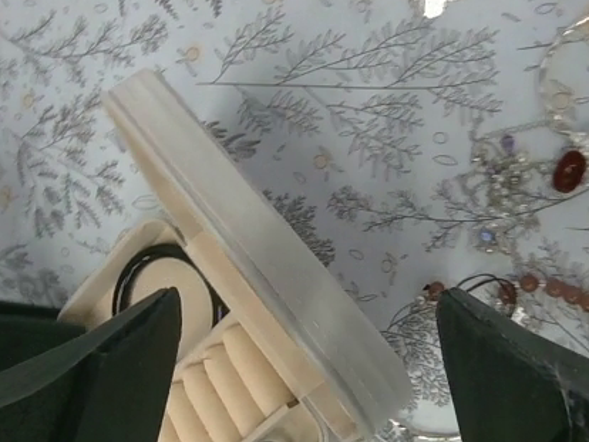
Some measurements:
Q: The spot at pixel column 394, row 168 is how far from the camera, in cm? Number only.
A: 27.5
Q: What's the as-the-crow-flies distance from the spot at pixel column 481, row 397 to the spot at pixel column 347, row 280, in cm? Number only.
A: 16.8
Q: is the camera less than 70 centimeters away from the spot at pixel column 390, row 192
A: yep
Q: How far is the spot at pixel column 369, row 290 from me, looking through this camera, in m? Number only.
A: 0.276
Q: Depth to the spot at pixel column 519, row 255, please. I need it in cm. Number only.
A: 24.7
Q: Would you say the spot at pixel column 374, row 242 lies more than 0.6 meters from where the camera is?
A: nope
